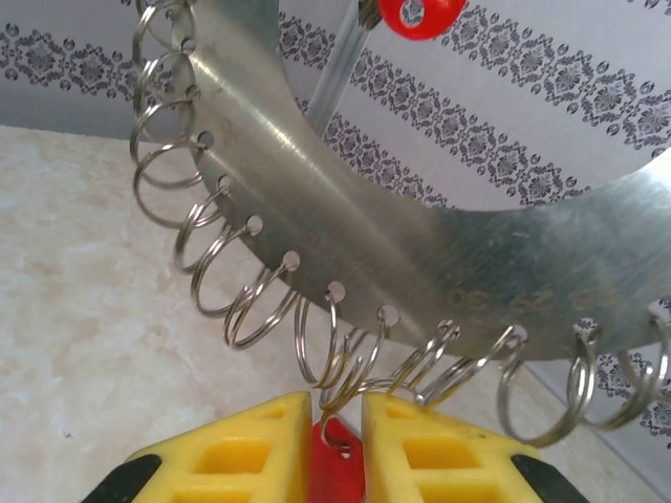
the surface at (x=347, y=38) z distance from camera: 0.782 meters
3D dist the surface at (x=295, y=482) to the surface at (x=61, y=348): 0.321 meters
the surface at (x=22, y=421)-the surface at (x=300, y=437) closer to camera: the surface at (x=300, y=437)
the surface at (x=61, y=348) depth from viewpoint: 0.313 meters
depth to the surface at (x=552, y=173): 0.579 meters
the surface at (x=295, y=482) camera range: 0.067 meters
distance between the surface at (x=22, y=421) and the surface at (x=552, y=173): 0.639 meters
the surface at (x=510, y=293) depth value: 0.080 meters
